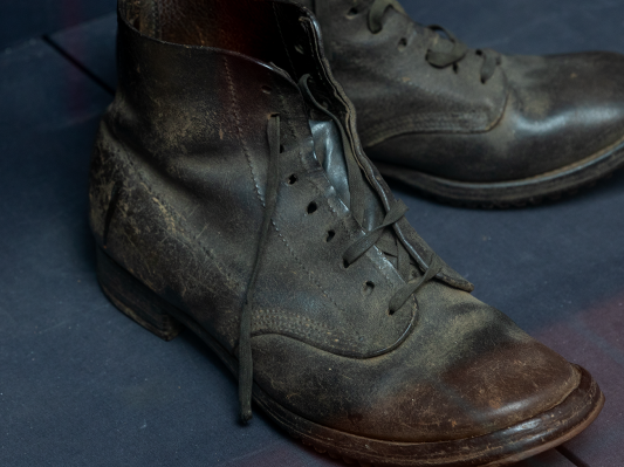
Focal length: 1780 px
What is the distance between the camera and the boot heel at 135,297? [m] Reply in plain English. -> I'd estimate 0.953 m.
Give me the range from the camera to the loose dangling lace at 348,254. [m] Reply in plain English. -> 0.862 m, roughly.
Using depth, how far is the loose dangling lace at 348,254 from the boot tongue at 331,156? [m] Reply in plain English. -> Somewhere around 0.051 m.
